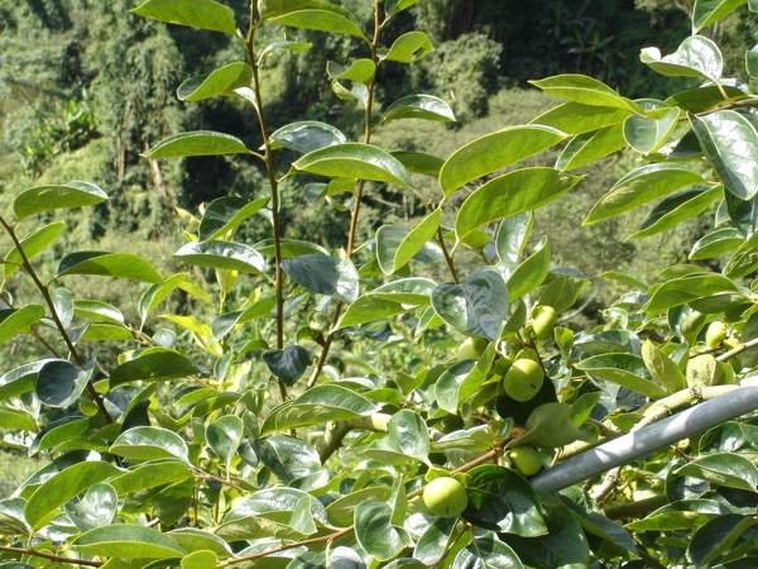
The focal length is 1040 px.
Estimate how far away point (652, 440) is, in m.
0.96
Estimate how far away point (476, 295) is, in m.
0.99
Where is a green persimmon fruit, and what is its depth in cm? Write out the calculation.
Pixel: (445, 497)
Opposite edges: (423, 491), (468, 503)
Apparent span = √((468 − 423)² + (503 − 491)²) = 47 px
Actual span ≈ 4.2 cm
Distance from the camera = focal length × actual span ÷ apparent span = 1040 × 4.2 ÷ 47 = 92.9 cm
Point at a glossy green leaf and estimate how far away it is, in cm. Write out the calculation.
Pixel: (495, 153)
Opposite edges: (440, 177), (559, 130)
Apparent span = √((559 − 440)² + (177 − 130)²) = 128 px
Actual span ≈ 11.7 cm
Distance from the camera = focal length × actual span ÷ apparent span = 1040 × 11.7 ÷ 128 = 95.1 cm
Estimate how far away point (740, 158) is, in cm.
95.3
